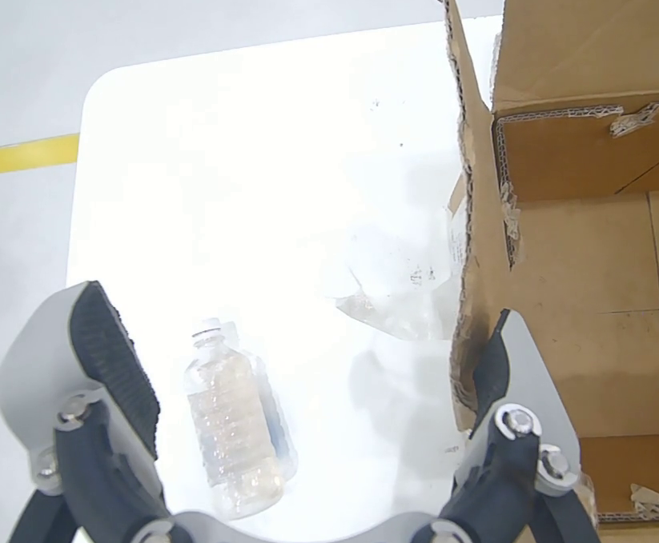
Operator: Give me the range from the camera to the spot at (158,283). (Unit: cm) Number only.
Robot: 41.9
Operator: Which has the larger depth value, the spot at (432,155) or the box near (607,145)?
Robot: spot at (432,155)
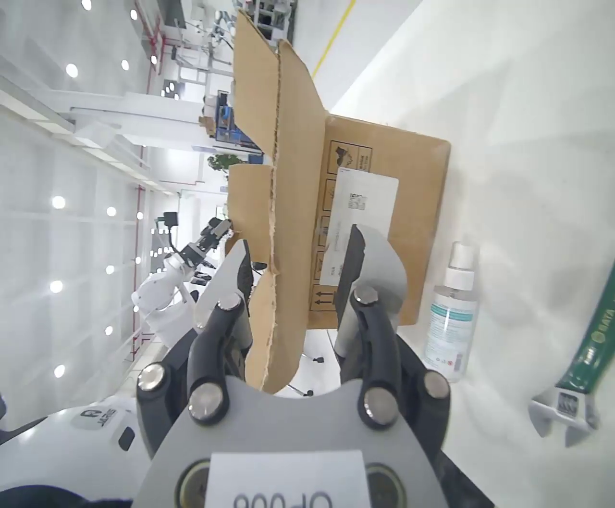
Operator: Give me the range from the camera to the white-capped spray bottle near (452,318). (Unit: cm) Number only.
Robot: 22.2
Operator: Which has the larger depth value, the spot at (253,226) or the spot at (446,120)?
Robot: spot at (253,226)
